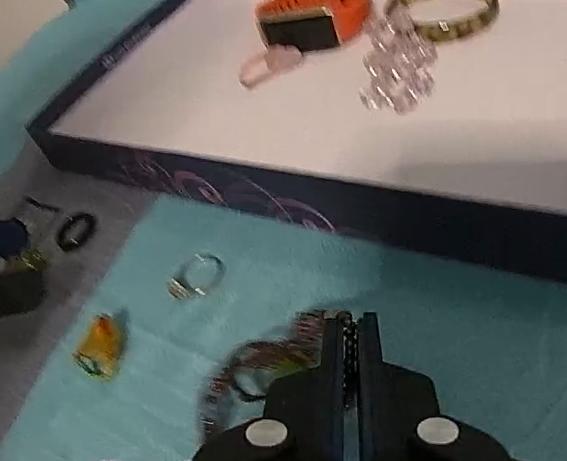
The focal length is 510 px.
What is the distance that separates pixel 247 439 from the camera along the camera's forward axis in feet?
0.256

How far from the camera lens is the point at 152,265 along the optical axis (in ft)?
0.676

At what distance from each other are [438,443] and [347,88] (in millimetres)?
189

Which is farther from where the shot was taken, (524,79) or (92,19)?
(92,19)

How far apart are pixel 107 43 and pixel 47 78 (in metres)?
0.062

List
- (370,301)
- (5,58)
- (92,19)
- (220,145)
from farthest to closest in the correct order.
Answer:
(5,58) → (92,19) → (220,145) → (370,301)

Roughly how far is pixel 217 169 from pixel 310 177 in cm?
4.2

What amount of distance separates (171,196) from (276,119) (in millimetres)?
60

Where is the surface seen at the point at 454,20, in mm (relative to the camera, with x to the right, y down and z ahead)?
(88, -110, 242)

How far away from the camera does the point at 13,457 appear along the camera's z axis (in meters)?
0.167

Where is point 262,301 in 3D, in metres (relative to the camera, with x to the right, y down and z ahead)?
(-0.007, 0.024, 0.174)

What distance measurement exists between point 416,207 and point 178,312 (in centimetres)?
9.5

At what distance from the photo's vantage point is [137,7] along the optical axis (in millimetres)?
457

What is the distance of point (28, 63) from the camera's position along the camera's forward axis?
46.3 centimetres

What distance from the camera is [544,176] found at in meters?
0.162

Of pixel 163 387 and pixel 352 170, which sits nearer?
pixel 163 387

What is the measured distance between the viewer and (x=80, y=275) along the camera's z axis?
22.0cm

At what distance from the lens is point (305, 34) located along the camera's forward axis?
25.5 cm

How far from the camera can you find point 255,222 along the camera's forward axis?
199mm

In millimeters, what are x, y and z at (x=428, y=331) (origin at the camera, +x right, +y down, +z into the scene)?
(42, 30, 145)

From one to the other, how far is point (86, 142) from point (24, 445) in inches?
5.51

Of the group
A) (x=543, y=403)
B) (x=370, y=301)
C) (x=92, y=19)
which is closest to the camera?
(x=543, y=403)

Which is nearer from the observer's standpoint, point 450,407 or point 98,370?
point 450,407
